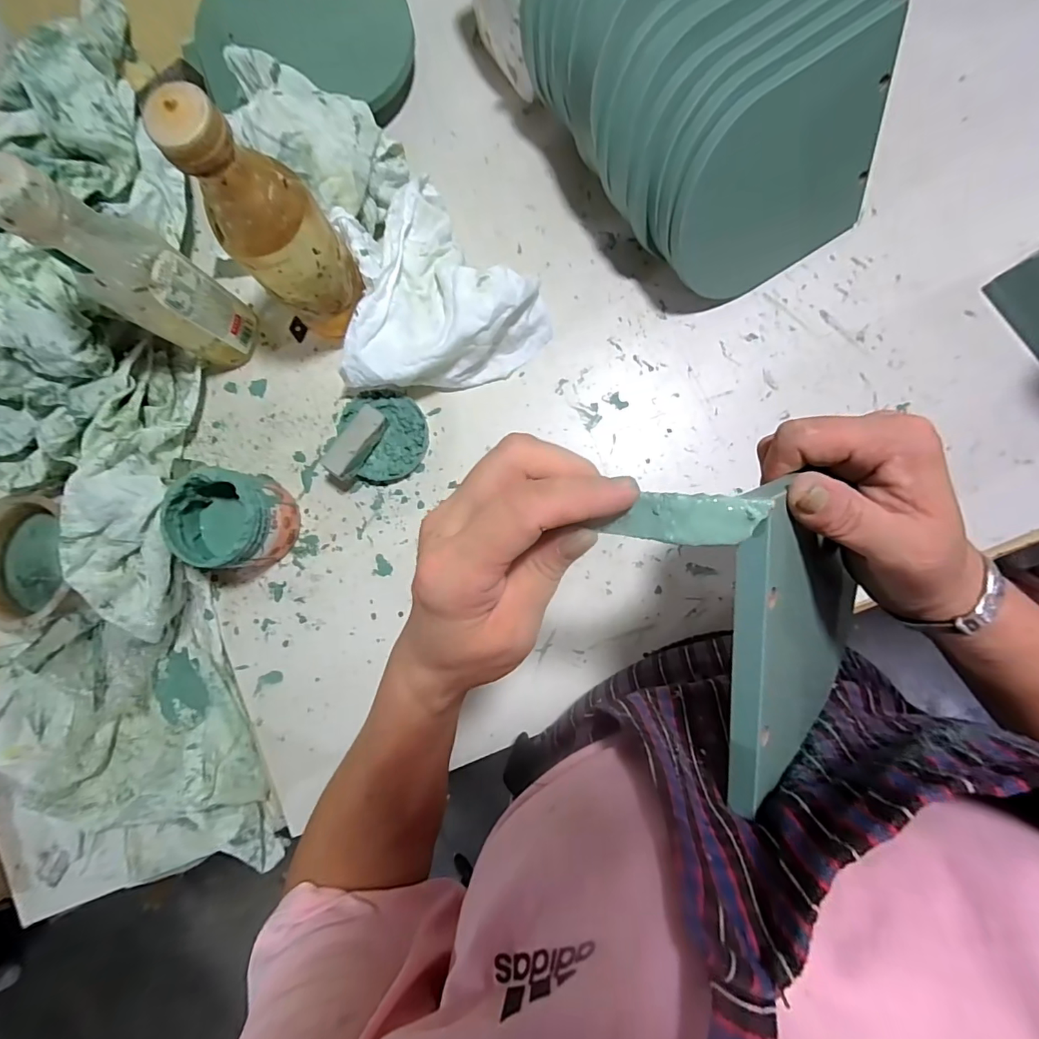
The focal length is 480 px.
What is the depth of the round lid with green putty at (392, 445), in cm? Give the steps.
Opposite edges: (382, 391), (382, 486)
Actual size ≈ 8.8 cm
Size in pixels = 486 - 391 = 95 px
Depth = focal length · actual size / size in pixels = 480 · 8.8 / 95 = 44.5 cm
